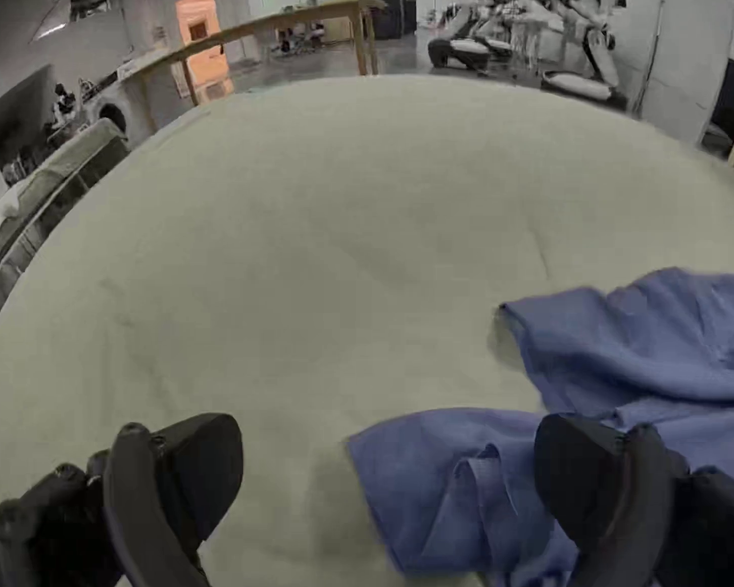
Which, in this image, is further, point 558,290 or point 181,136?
point 181,136

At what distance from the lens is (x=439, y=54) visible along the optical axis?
94.14 inches

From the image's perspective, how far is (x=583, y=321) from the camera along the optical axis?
0.14m

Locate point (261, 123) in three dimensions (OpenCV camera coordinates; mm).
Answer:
(-193, -300, 434)

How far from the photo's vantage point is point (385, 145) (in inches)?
12.35

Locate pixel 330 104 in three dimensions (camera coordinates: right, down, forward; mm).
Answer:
(-74, -348, 456)

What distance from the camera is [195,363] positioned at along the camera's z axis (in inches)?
6.32

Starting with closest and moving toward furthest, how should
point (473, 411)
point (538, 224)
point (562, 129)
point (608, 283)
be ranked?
point (473, 411) → point (608, 283) → point (538, 224) → point (562, 129)

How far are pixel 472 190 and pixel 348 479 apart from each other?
24.5 cm

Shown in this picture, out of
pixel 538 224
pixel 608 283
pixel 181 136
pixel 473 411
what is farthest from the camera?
pixel 181 136

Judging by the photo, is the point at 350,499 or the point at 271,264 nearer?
the point at 350,499

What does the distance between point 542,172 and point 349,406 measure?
0.994ft

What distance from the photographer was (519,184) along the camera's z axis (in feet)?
0.80

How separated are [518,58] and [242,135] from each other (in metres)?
4.69

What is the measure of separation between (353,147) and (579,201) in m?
0.26

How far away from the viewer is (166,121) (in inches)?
65.82

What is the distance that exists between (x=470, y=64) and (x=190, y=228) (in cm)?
352.8

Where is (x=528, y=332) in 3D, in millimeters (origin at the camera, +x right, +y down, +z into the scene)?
(91, 23, 146)

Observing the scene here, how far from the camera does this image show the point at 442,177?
0.849 feet

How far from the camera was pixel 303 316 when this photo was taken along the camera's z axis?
0.573ft

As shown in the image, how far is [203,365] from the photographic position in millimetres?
159

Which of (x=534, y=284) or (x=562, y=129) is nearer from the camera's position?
(x=534, y=284)

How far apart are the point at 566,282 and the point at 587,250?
49 millimetres
